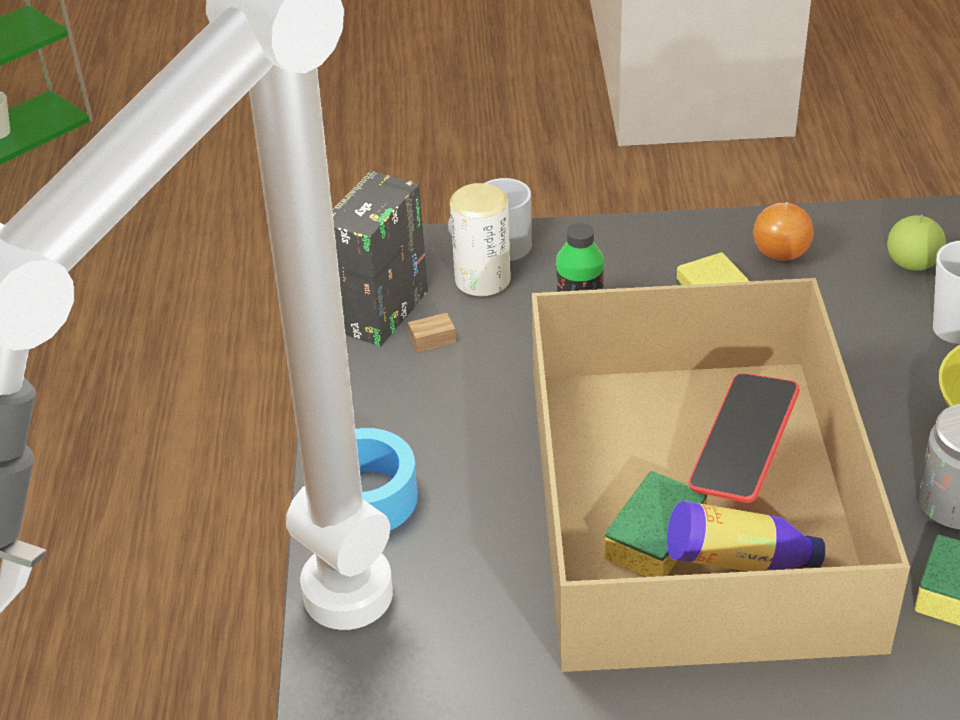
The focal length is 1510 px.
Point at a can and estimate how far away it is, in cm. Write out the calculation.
Position in the image: (480, 239)
Endpoints: (478, 183), (483, 296)
Span in the image = √((483 - 478)² + (296 - 183)²) = 113 px
Actual span ≈ 13.3 cm
Depth = focal length × actual span / span in the image = 1510 × 13.3 / 113 = 177.7 cm
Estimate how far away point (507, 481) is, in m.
1.560
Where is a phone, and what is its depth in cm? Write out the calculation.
Position in the image: (744, 437)
Endpoints: (713, 423), (775, 448)
Span in the image = √((775 - 713)² + (448 - 423)²) = 67 px
Actual span ≈ 6.9 cm
Depth = focal length × actual span / span in the image = 1510 × 6.9 / 67 = 155.5 cm
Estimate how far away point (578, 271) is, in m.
1.677
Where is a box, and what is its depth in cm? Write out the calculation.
Position in the image: (379, 255)
Endpoints: (373, 171), (387, 338)
Span in the image = √((387 - 373)² + (338 - 171)²) = 168 px
Actual span ≈ 19.0 cm
Depth = focal length × actual span / span in the image = 1510 × 19.0 / 168 = 170.8 cm
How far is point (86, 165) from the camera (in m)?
0.999
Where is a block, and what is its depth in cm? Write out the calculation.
Position in the image: (432, 332)
Endpoints: (410, 338), (453, 327)
Span in the image = √((453 - 410)² + (338 - 327)²) = 44 px
Actual span ≈ 5.0 cm
Depth = focal length × actual span / span in the image = 1510 × 5.0 / 44 = 171.6 cm
